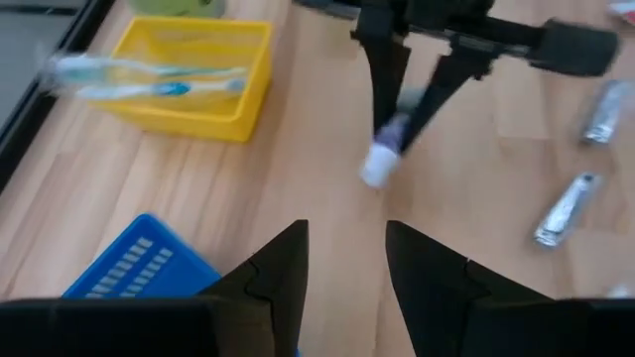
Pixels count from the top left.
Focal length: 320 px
true distance the spot at 236,72 to the spot at 77,187 = 7.7 inches
the spot at 246,75 z-depth = 12.8 inches
distance from camera to the spot at 0,120 = 13.4 inches
nearest pick (the spot at 360,179, the spot at 374,297) = the spot at 374,297
Distance (the spot at 374,297, the spot at 360,179) = 3.9 inches
the spot at 236,72 distance from viewpoint = 12.9 inches
distance from camera to the spot at 77,187 = 12.4 inches
the spot at 22,293 distance from viewpoint = 10.9 inches
